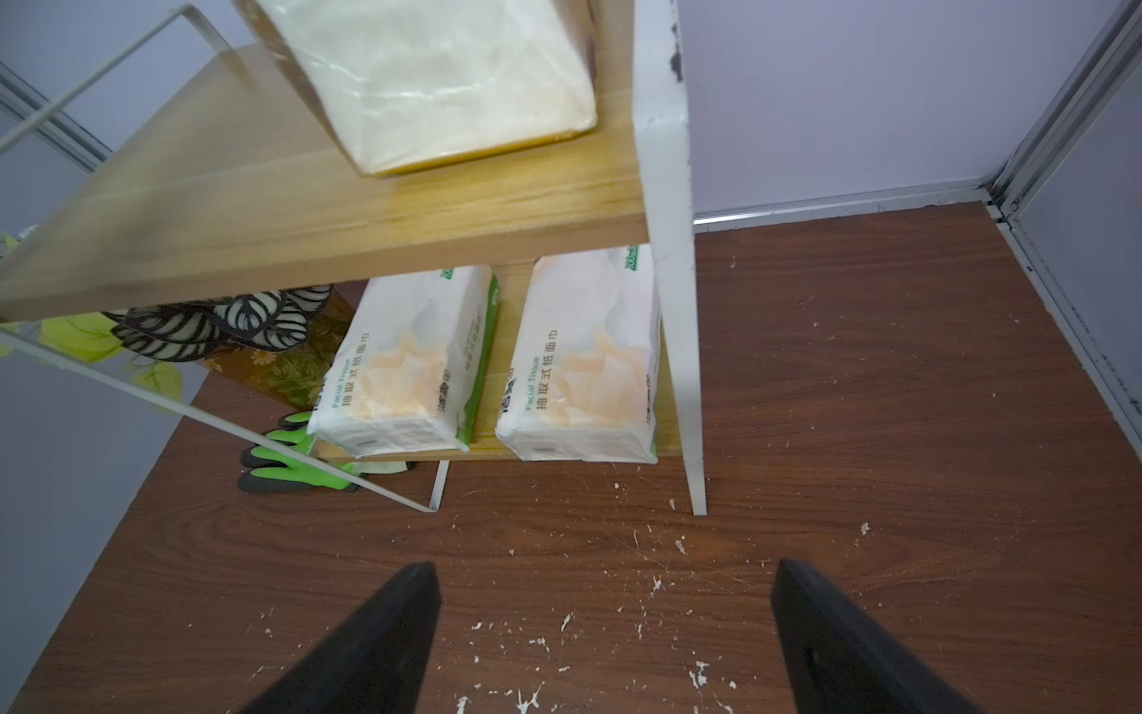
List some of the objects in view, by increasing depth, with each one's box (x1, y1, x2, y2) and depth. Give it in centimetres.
1. white facial tissue pack: [236, 0, 597, 174], 12.0 cm
2. white facial tissue pack: [496, 245, 660, 464], 22.7 cm
3. white facial tissue pack: [308, 265, 499, 458], 25.6 cm
4. green black glove: [237, 411, 359, 492], 49.4 cm

